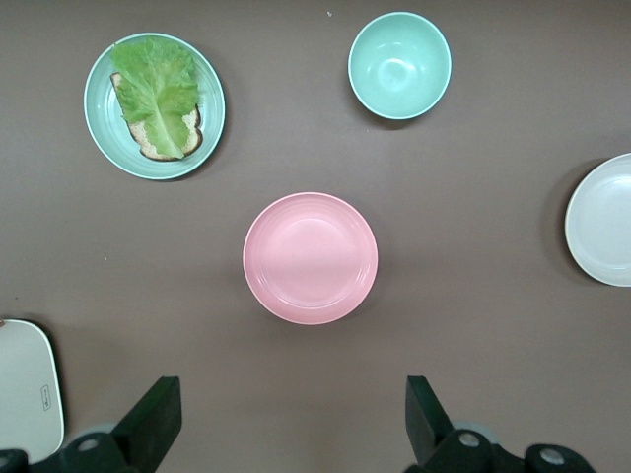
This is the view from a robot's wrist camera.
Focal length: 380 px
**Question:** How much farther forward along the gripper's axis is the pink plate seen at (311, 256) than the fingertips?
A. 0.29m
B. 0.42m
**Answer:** B. 0.42m

